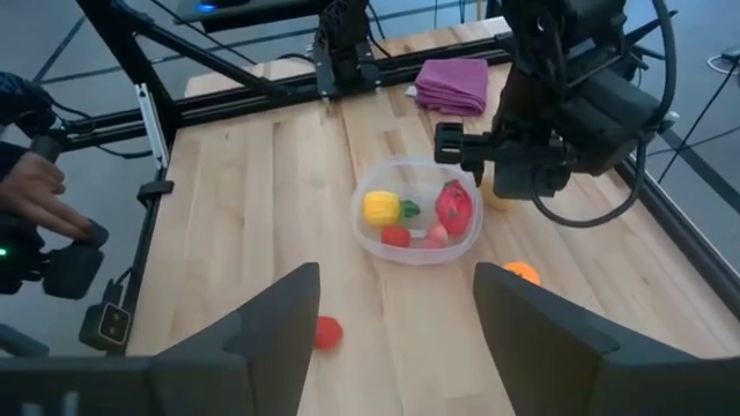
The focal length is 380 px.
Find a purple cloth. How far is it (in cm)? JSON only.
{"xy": [453, 79], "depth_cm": 68.8}
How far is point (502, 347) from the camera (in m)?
0.089
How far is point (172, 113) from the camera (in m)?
0.737
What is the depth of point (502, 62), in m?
0.761
